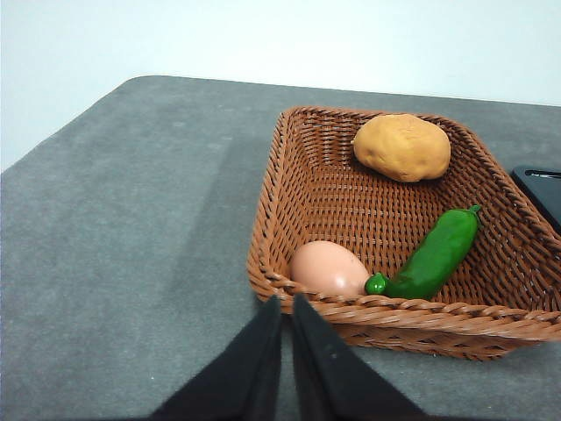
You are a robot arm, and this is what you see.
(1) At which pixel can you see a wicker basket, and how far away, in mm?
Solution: (289, 175), 328mm
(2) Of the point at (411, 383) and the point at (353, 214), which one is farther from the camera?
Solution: As for the point at (353, 214) and the point at (411, 383), the farther away is the point at (353, 214).
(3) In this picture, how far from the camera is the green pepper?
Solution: Seen from the camera, the green pepper lies at a depth of 273mm.
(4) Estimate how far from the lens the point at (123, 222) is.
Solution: From the viewpoint of this photo, the point at (123, 222) is 341mm away.
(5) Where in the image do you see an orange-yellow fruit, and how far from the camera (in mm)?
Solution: (402, 146), 370mm
